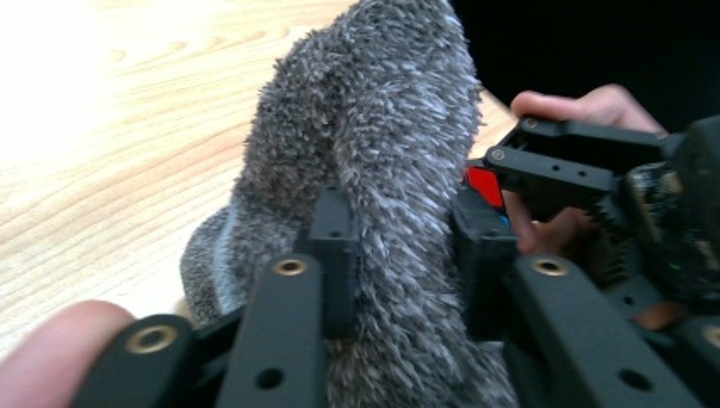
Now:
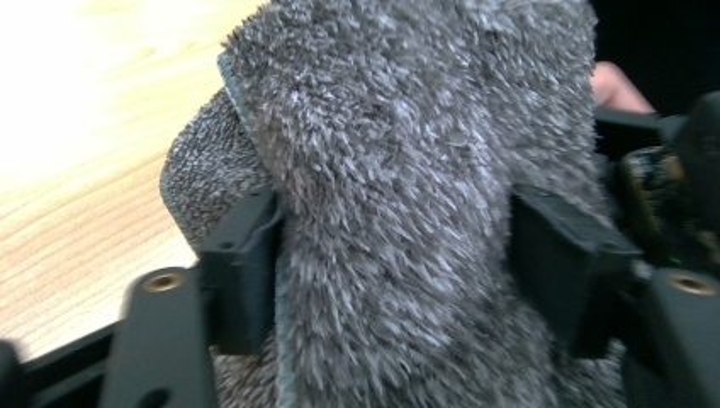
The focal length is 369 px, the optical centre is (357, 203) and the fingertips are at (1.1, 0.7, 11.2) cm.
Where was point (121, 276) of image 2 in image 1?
[157, 261]
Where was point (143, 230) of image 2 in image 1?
[177, 217]
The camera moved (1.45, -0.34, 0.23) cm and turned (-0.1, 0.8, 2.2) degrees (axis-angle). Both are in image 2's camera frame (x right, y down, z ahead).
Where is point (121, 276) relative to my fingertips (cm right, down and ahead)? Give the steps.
In image 1: (157, 261)
Lens distortion: small
With the camera's turn undone = (157, 261) rotated by (0.1, -0.8, -2.2) degrees = (153, 269)
Parallax in x = 153 - 121 = 32 px
Pixels from centre = 153 - 357 = -204 px
Depth = (focal length × move right - pixels from centre × move ahead) / parallax = (369 × 1.45 - (-204) × 0.23) / 32 = (535.05 - (-46.92)) / 32 = 581.97 / 32 = 18.2 cm
Right of the camera ≈ -11.8 cm
Down from the camera ≈ 3.6 cm
Offset = (right, down, depth) - fingertips = (-11.8, 3.6, 18.2) - (1.1, 0.7, 11.2) = (-12.9, 2.9, 7.0) cm
Would closing now pinch that exact spot? no
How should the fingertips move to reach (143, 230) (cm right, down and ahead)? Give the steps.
In image 1: (177, 217)
Lens distortion: small
With the camera's turn undone = (177, 217) rotated by (0.1, -0.8, -2.2) degrees = (171, 223)
Parallax in x = 171 - 143 = 28 px
Pixels from centre = 171 - 357 = -186 px
Depth = (focal length × move right - pixels from centre × move ahead) / parallax = (369 × 1.45 - (-186) × 0.23) / 28 = (535.05 - (-42.78)) / 28 = 577.83 / 28 = 20.6 cm
Right of the camera ≈ -12.1 cm
Down from the camera ≈ 1.5 cm
Offset = (right, down, depth) - fingertips = (-12.1, 1.5, 20.6) - (1.1, 0.7, 11.2) = (-13.2, 0.8, 9.4) cm
Would closing now pinch that exact spot? no
